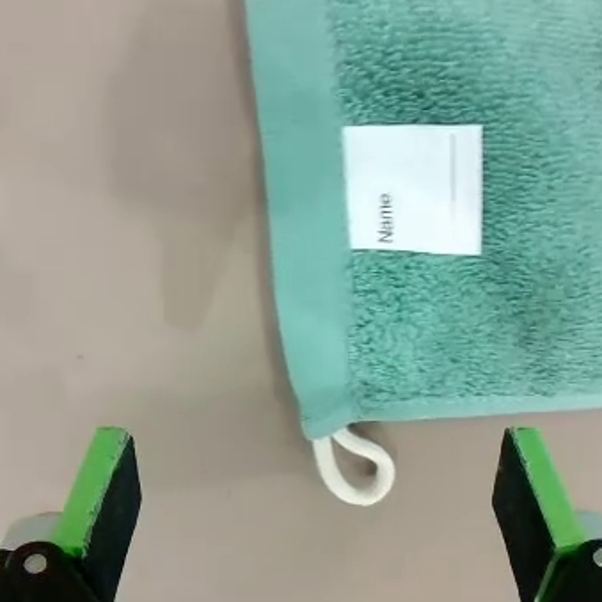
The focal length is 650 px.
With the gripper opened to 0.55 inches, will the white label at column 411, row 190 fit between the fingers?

no

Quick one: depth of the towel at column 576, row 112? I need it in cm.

approximately 14.2 centimetres

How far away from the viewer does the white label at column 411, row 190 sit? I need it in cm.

approximately 15.0 centimetres

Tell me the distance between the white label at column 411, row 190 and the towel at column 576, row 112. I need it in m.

approximately 0.046 metres

